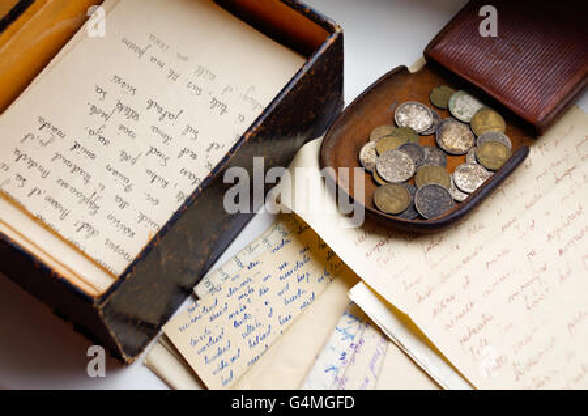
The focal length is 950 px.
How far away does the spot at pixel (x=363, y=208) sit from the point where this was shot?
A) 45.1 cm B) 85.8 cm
A) 45.1 cm
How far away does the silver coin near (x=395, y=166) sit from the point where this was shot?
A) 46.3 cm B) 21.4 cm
A) 46.3 cm
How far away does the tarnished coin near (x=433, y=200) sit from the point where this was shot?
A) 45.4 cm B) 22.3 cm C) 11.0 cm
A) 45.4 cm
